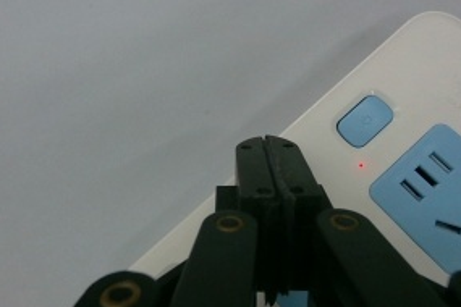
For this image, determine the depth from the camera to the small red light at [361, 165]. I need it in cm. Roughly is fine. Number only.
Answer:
11
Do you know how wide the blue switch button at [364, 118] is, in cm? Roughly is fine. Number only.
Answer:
1
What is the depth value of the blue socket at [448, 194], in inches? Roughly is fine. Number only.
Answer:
4
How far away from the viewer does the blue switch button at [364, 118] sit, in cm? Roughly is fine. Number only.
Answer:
12
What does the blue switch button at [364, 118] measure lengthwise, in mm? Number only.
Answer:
19
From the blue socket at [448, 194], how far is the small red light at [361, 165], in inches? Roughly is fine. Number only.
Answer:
1
